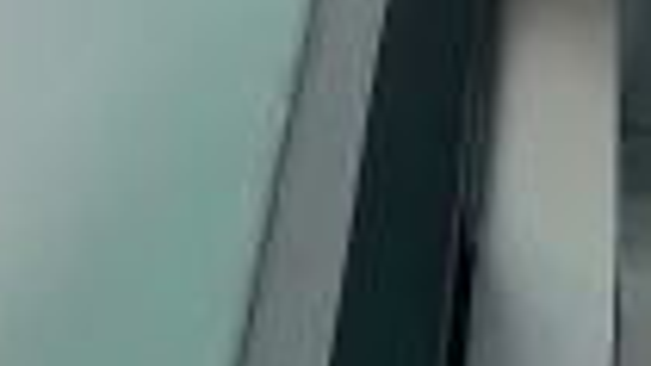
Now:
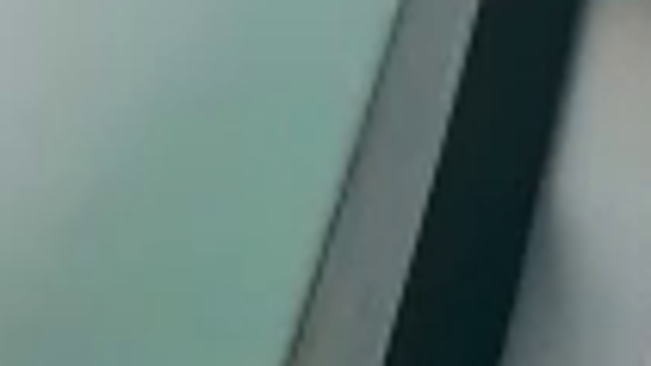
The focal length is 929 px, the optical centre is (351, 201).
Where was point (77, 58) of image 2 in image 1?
out of view
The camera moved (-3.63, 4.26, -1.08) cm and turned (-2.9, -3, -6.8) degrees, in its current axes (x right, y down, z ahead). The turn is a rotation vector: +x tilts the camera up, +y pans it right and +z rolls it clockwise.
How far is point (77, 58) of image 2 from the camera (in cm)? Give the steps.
In image 1: out of view, so can't triangulate
Depth by eye ≈ 23.0 cm
